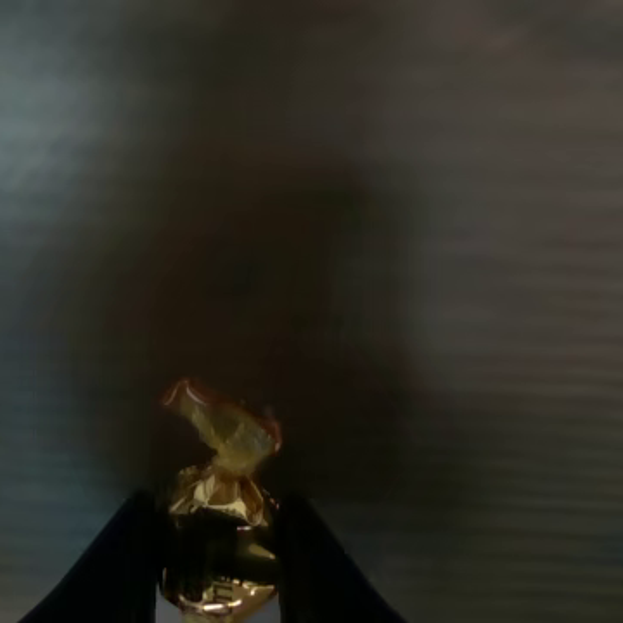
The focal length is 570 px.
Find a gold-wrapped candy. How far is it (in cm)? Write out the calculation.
Pixel: (220, 573)
Opposite edges: (167, 500), (273, 501)
Size in pixels = √((273 − 167)² + (501 − 500)²) = 106 px
Real size ≈ 1.7 cm
Depth = focal length × real size ÷ size in pixels = 570 × 1.7 ÷ 106 = 9.1 cm
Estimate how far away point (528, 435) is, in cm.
10.6
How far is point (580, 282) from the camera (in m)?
0.10
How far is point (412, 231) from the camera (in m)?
0.10
